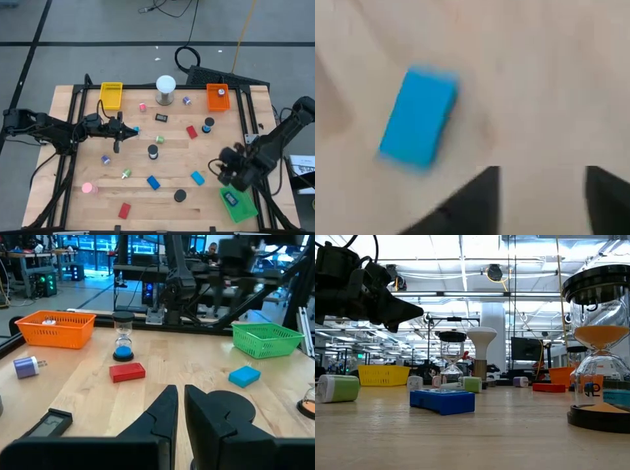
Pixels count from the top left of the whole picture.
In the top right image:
The actual length of the light blue block near <419, 116> is close to 6.6 centimeters.
The image puts the light blue block near <419, 116> at a depth of 21.5 centimeters.
From the image, the width of the light blue block near <419, 116> is estimated at 3.7 centimeters.
